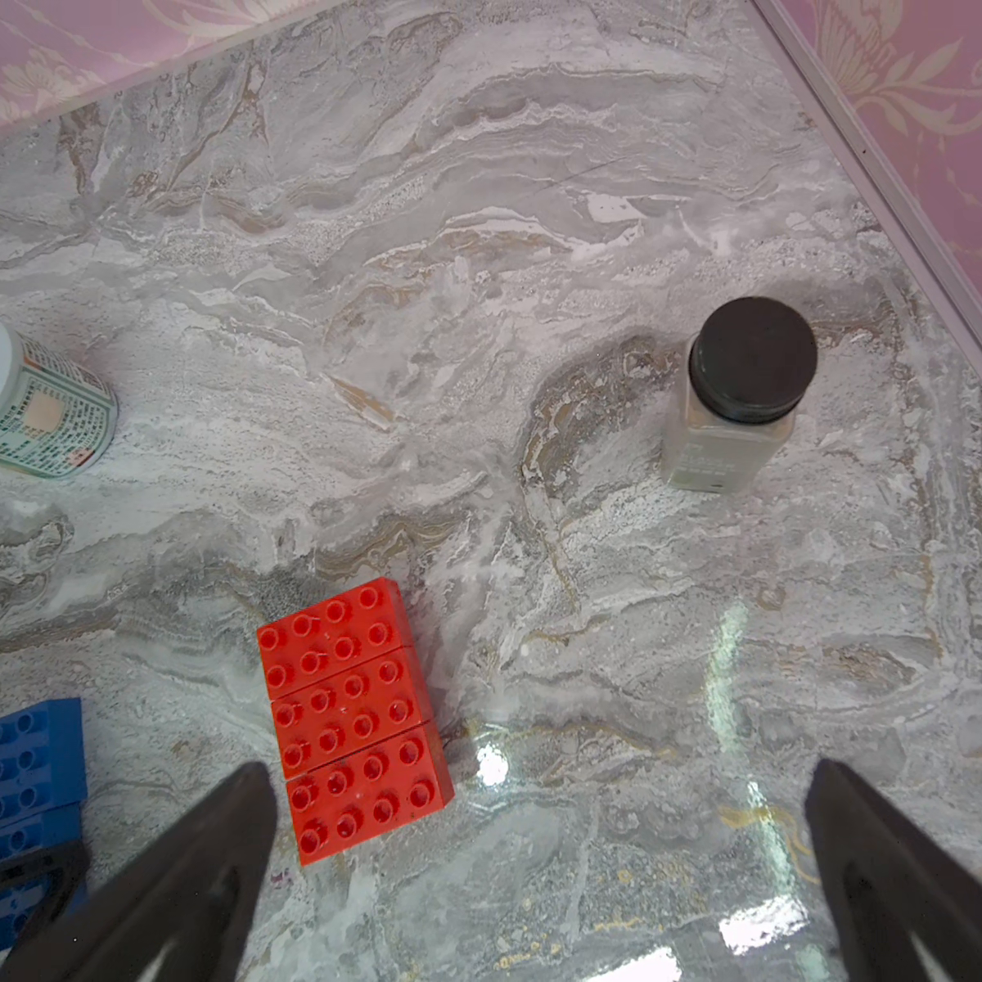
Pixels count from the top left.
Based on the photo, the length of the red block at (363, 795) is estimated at 2.7 inches.
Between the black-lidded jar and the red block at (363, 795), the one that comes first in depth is the black-lidded jar.
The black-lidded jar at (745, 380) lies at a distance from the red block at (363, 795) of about 8.6 inches.
